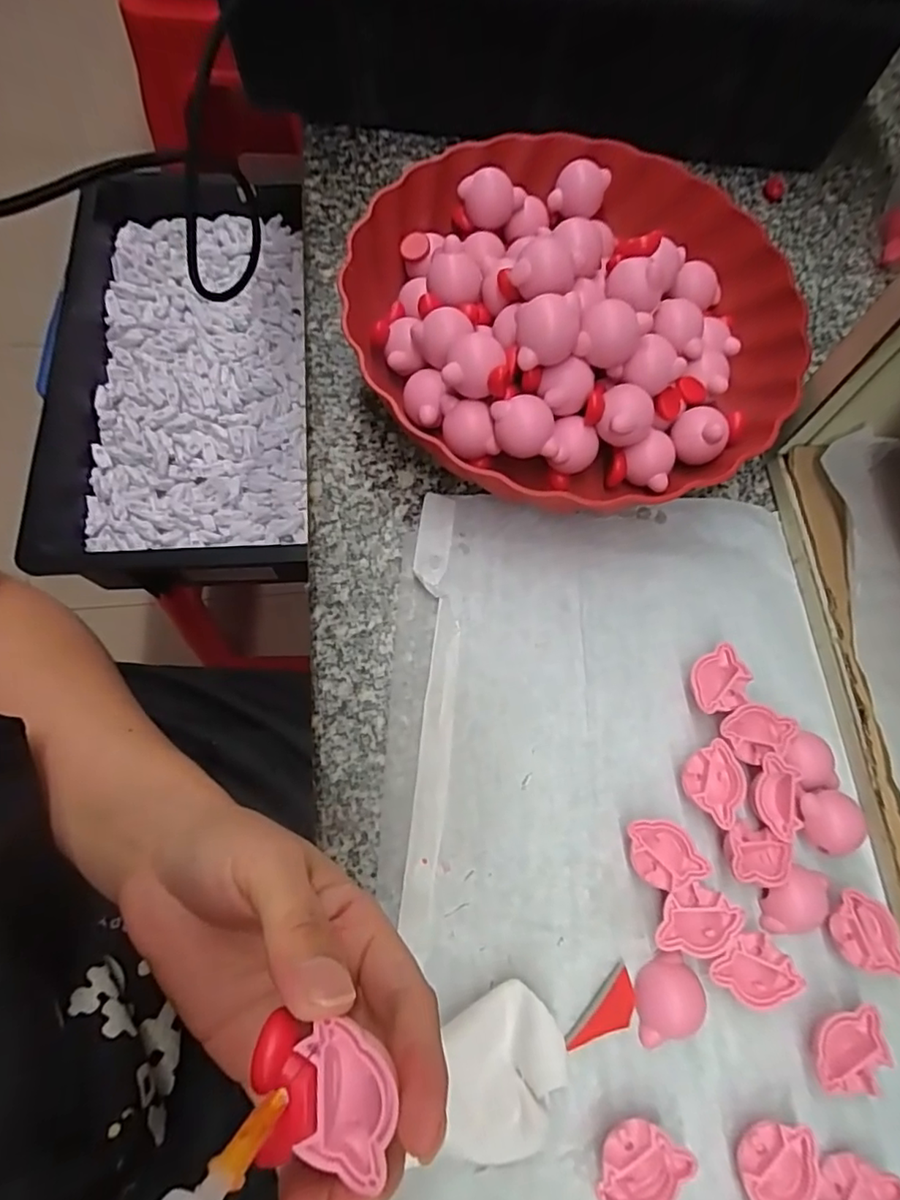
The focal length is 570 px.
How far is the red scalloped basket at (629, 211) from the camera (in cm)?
30.8
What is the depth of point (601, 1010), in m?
0.23
